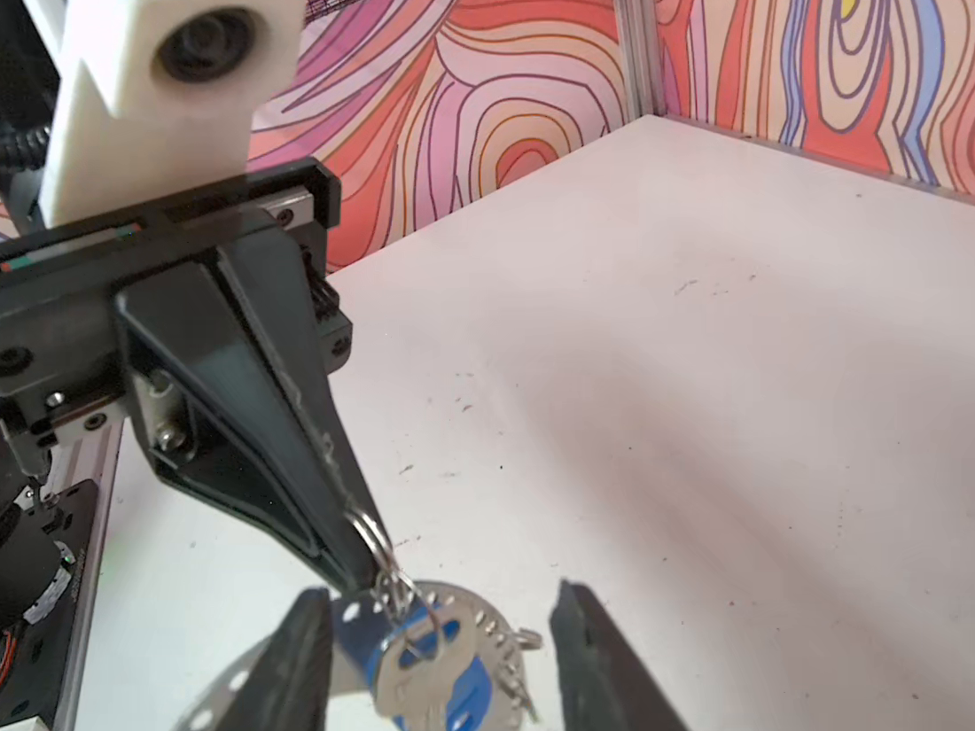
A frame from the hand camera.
- Determine the vertical component, in the gripper camera image, of the key at (412, 681)'s offset from the gripper's pointing line.
- down 37 mm
- Tell me how much farther the gripper must advance to line up with the key at (412, 681).
- 13 mm
- What's the horizontal offset of the key at (412, 681) from the tool tip in this view?
- left 3 mm
